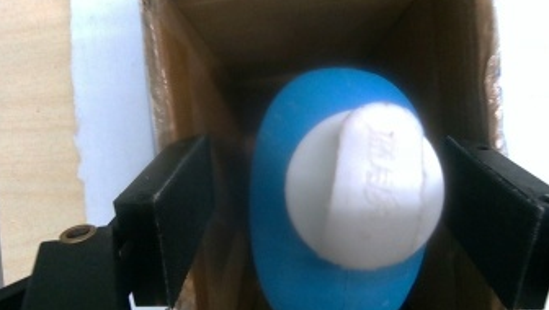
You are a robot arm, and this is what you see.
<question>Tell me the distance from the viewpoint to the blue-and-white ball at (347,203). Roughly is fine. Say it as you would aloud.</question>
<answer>Seven centimetres.</answer>
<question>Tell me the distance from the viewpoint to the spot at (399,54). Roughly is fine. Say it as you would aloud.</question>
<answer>Fifteen centimetres.</answer>
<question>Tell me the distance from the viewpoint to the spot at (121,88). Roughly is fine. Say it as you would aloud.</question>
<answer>Twenty-eight centimetres.</answer>
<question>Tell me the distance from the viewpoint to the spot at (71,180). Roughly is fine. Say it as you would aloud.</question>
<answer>Thirty centimetres.</answer>
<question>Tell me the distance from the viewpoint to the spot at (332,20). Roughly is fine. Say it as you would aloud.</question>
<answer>Fourteen centimetres.</answer>
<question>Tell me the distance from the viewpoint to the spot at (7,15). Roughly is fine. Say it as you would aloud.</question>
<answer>Thirty centimetres.</answer>
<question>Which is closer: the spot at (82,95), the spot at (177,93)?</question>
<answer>The spot at (177,93).</answer>
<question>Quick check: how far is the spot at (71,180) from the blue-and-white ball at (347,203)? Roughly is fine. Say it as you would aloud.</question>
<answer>Twenty-nine centimetres.</answer>
